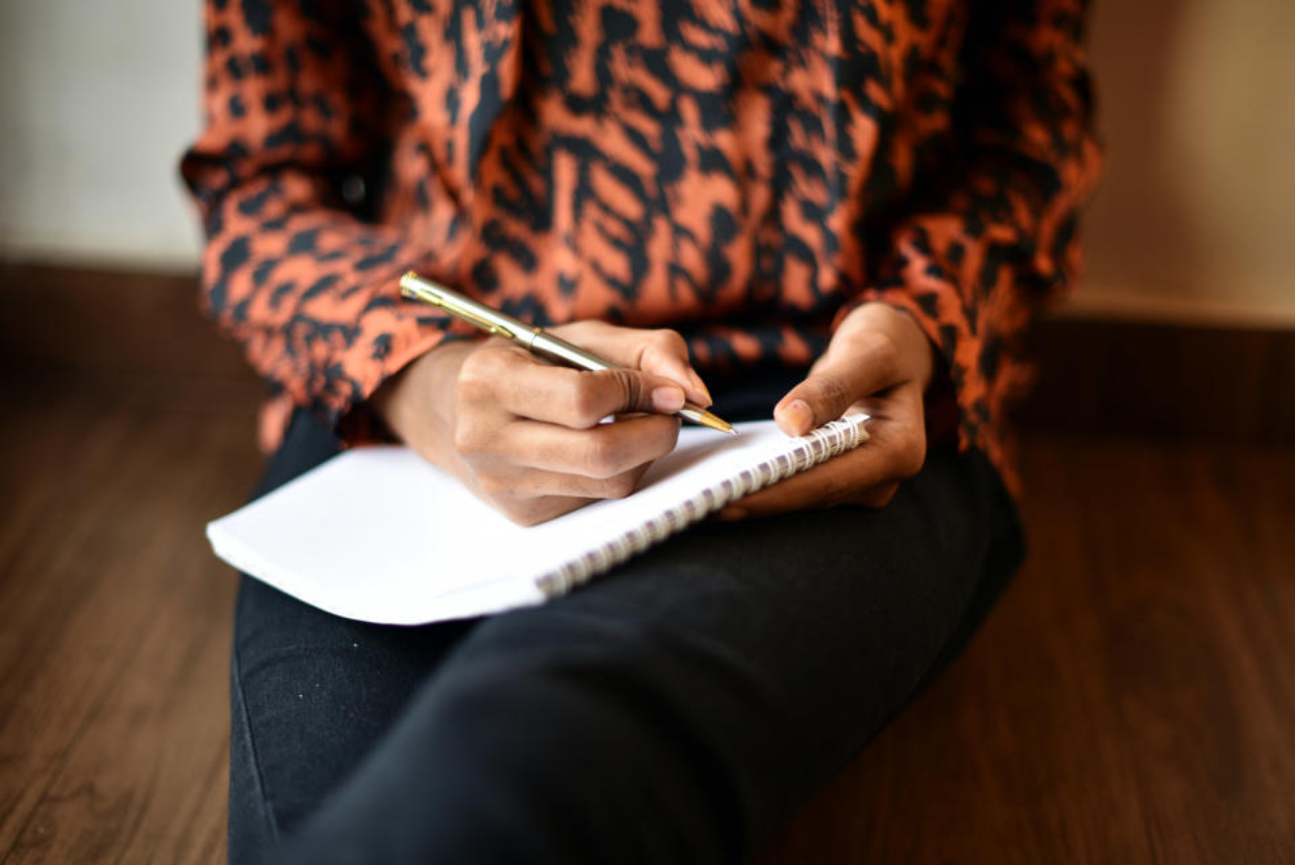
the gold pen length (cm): 13.3
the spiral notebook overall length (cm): 23.2
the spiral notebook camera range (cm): 52.2
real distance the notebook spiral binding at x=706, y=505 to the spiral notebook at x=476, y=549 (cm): 8.5
